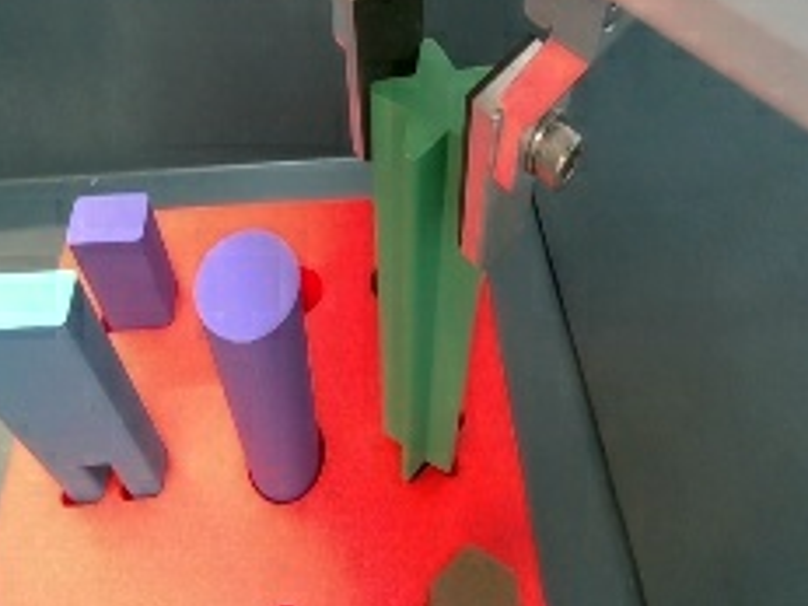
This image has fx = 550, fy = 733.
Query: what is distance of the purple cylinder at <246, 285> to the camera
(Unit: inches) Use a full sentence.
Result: The distance between the lens and the purple cylinder at <246, 285> is 6.7in.
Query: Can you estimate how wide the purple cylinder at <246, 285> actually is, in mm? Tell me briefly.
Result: In reality, the purple cylinder at <246, 285> is 28mm wide.
